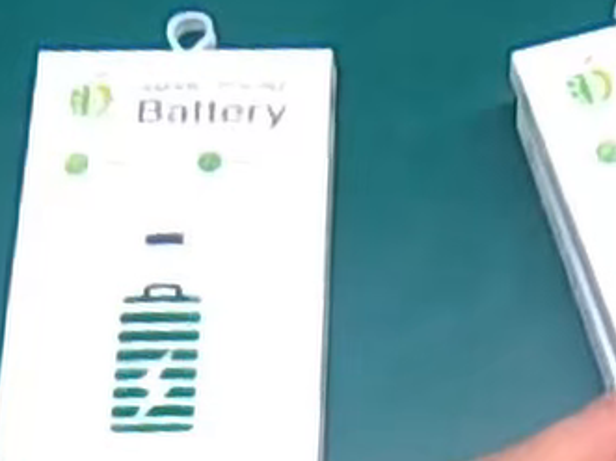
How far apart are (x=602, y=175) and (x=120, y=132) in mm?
123

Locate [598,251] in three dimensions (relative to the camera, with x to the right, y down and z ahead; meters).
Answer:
(0.068, 0.005, 0.314)

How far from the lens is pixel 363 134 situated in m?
0.365

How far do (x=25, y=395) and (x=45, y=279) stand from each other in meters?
0.029

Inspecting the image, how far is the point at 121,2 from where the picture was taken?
0.384m

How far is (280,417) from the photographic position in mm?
318

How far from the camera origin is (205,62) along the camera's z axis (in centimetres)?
36.6

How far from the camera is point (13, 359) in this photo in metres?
0.334

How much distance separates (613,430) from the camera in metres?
0.277

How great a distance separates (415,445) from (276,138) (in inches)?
3.36

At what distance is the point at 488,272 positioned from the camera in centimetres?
34.9

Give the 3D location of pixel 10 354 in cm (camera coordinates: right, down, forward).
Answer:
(-7.1, 3.0, 33.5)

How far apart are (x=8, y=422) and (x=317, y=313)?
77mm

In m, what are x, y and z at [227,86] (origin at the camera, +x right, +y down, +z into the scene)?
(-0.021, -0.038, 0.361)

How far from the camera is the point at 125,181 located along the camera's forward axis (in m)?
0.349

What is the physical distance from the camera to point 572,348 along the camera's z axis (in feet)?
1.111

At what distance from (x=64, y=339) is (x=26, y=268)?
0.022 meters
